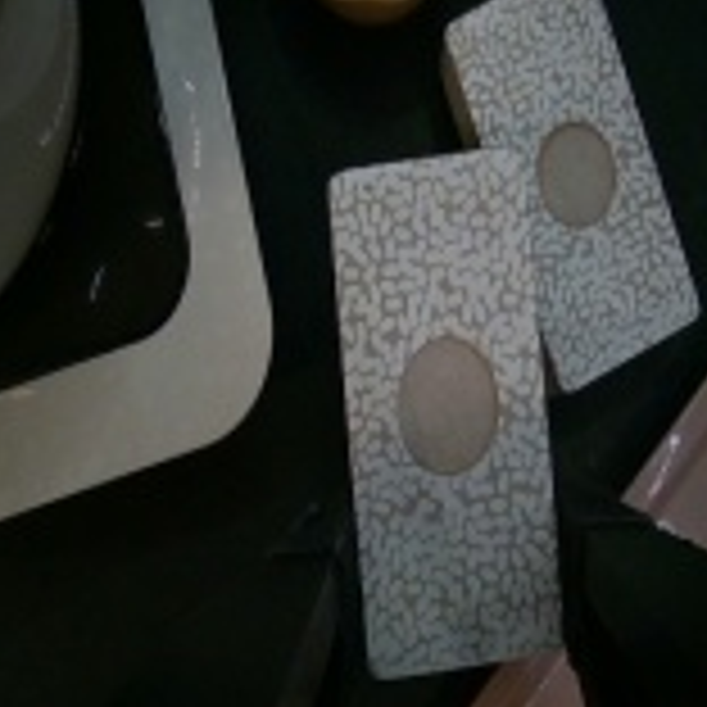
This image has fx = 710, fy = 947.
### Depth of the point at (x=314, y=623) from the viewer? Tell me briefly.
About 93 millimetres from the camera.

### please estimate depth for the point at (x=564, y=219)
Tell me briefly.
The depth is 161 millimetres.

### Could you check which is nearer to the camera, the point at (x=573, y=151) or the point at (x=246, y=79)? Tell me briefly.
The point at (x=573, y=151) is closer to the camera.

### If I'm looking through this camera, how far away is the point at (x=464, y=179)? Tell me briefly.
It's 122 millimetres away.

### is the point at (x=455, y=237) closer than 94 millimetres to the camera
no

